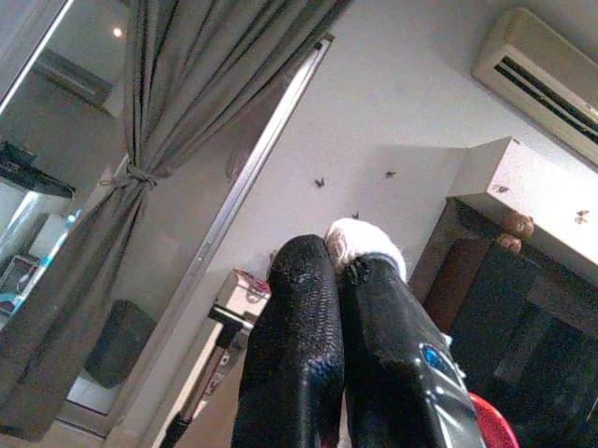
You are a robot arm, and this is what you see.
What's farther from the viewpoint: point (265, 161) or point (150, 116)?
[a] point (265, 161)
[b] point (150, 116)

[a] point (265, 161)

How much distance separates the camera from point (188, 103)?
[a] 0.364 meters
[b] 1.133 meters
[c] 0.642 meters

[b] 1.133 meters

Kindly provide the distance between point (188, 103) and point (241, 115).
[a] 0.095 meters
[b] 0.287 meters
[c] 0.055 meters
[d] 0.165 meters

[d] 0.165 meters

Estimate the distance from the camera to point (135, 171).
[a] 2.049 meters
[b] 1.120 meters
[c] 0.612 meters
[d] 0.335 meters

[b] 1.120 meters

What's the range from the camera to point (80, 284)?
[a] 1.869 meters
[b] 1.090 meters

[b] 1.090 meters

